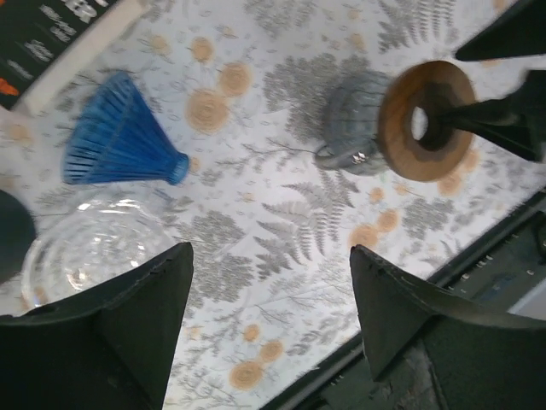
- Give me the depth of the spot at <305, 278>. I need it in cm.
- Estimated at 39.6 cm.
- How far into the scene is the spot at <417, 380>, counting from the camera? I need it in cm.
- The spot at <417, 380> sits about 7.9 cm away.
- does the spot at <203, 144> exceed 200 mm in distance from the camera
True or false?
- true
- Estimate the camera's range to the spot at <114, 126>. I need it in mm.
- The depth is 294 mm.
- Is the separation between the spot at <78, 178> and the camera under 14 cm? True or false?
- false
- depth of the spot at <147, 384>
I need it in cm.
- The depth is 9.6 cm.
